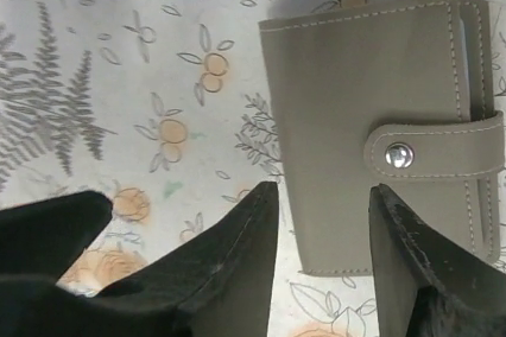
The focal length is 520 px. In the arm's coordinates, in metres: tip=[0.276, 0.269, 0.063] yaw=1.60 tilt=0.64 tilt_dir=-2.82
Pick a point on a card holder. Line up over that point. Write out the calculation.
Card holder: pixel (389, 120)
Spot straight below the gripper: (348, 152)
Gap right in the picture ≈ 0.014 m
Gap up in the picture ≈ 0.014 m
Picture right, in the arm's axes = (cos(yaw), sin(yaw)) = (cos(1.60), sin(1.60)) = (-0.029, 1.000)
Picture up, in the arm's axes = (-sin(yaw), cos(yaw)) = (-1.000, -0.029)
Move = gap right × picture right + gap up × picture up = 0.014 × (-0.029, 1.000) + 0.014 × (-1.000, -0.029) = (-0.014, 0.014) m
Goal = tip + move = (0.276, 0.269) + (-0.014, 0.014) = (0.262, 0.283) m
Distance to move = √((-0.014)² + 0.014²) = 0.01980 m
Lined up before moving (within 0.02 m)? 0.01980 < 0.02, so yes
